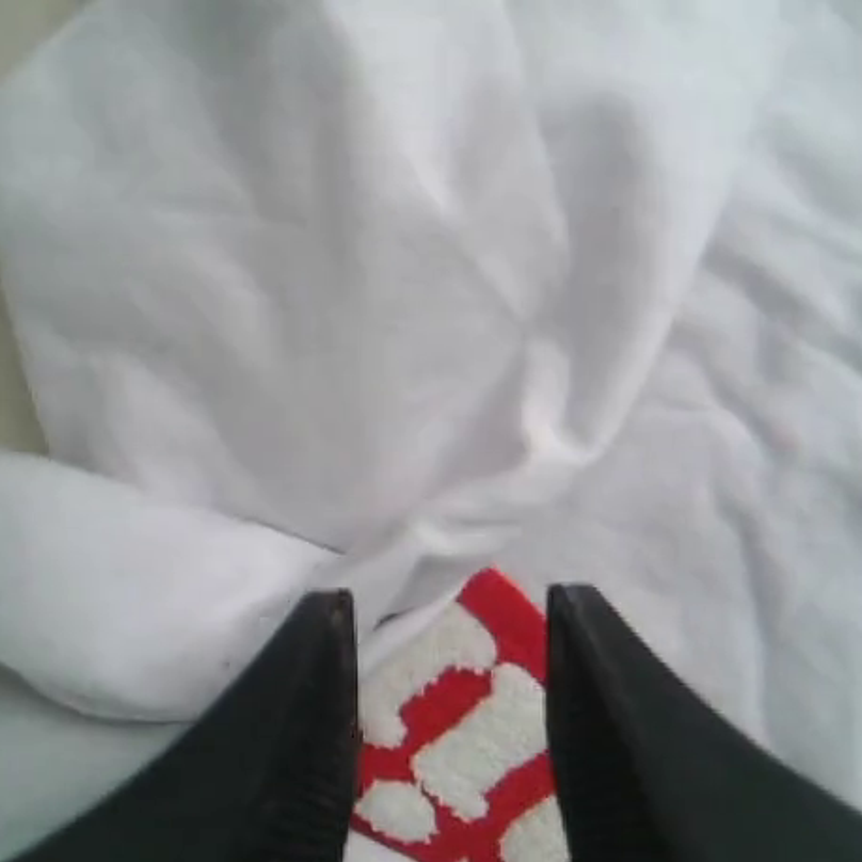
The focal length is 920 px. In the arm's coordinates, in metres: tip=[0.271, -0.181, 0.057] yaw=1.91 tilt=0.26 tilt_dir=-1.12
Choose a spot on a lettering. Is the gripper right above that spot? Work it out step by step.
Lettering: at (480, 733)
Where the gripper would land: (535, 444)
Gap right in the image ≈ -0.009 m
Gap up in the image ≈ -0.072 m
Image right, in the arm's axes = (cos(yaw), sin(yaw)) = (cos(1.91), sin(1.91)) = (-0.333, 0.943)
Image up, in the arm's axes = (-sin(yaw), cos(yaw)) = (-0.943, -0.333)
Move = gap right × image right + gap up × image up = -0.009 × (-0.333, 0.943) + (-0.072) × (-0.943, -0.333) = (0.071, 0.015) m
Goal = tip + move = (0.271, -0.181) + (0.071, 0.015) = (0.342, -0.166) m
Distance to move = √(0.071² + 0.015²) = 0.073 m
Lined up (within 0.02 m)? 0.073 ≥ 0.02, so no
